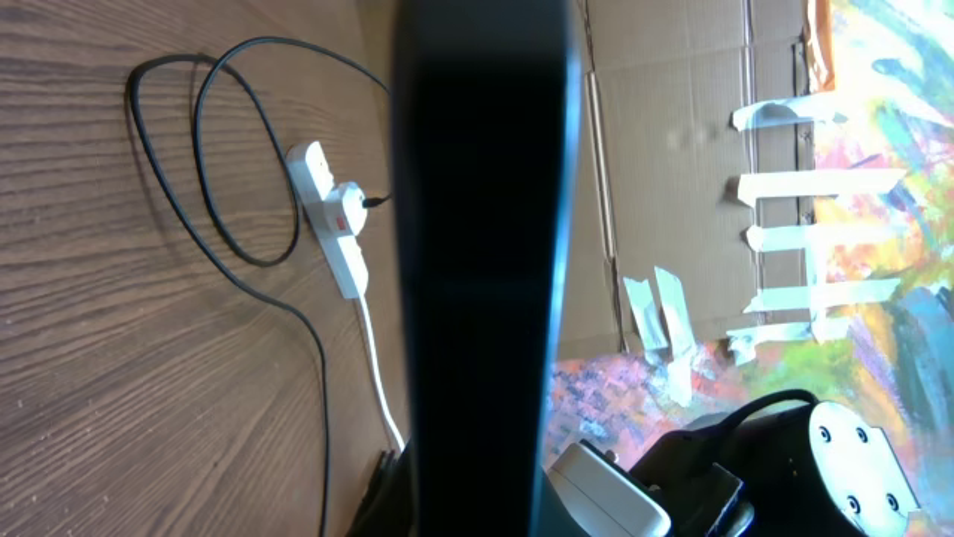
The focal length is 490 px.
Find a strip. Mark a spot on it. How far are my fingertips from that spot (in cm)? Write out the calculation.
Where the fingertips would meet: pixel (473, 441), depth ≈ 9.5 cm
Strip: pixel (823, 181), depth ≈ 100.5 cm
Ahead = object depth − fingertip depth = 100.5 − 9.5 = 91.0 cm
Right of the fingertips ≈ 72.4 cm
Down from the fingertips ≈ -21.8 cm
Distance = √(ahead² + right² + down²) = √(91.0² + 72.4² + (-21.8)²) = 118.3 cm
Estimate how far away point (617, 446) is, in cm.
116.4
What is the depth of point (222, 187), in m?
0.40
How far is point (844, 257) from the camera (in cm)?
104.3
